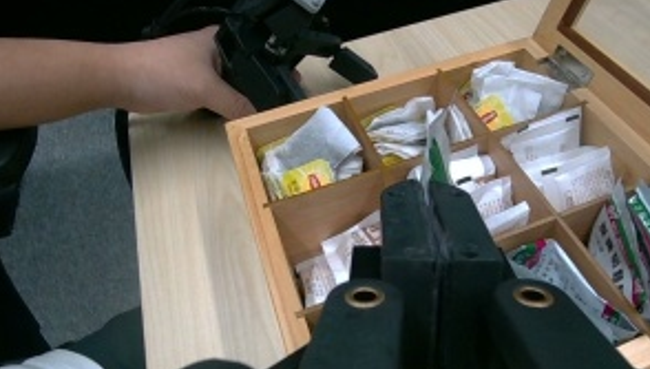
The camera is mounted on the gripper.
[request] Let me know the depth of pixel 339,252.
A: 16.6 centimetres B: 29.3 centimetres C: 9.4 centimetres
[reply] B
[request] What is the depth value of pixel 392,343?
A: 12.1 centimetres B: 6.1 centimetres C: 8.6 centimetres D: 4.3 centimetres
[reply] B
[request] Estimate the distance between the camera and pixel 328,146.
A: 223.5 centimetres B: 30.1 centimetres C: 114.5 centimetres D: 58.7 centimetres
[reply] B
[request] Determine whether pixel 648,155 or pixel 124,202 is closer to the camera.
A: pixel 648,155 B: pixel 124,202
[reply] A
[request] Which is closer to the camera if you compare pixel 273,43 and pixel 460,45?
A: pixel 273,43 B: pixel 460,45
[reply] A
[request] Find the real distance, not the image one, between pixel 460,45 and pixel 392,343.
A: 46.2 centimetres B: 26.7 centimetres
[reply] A
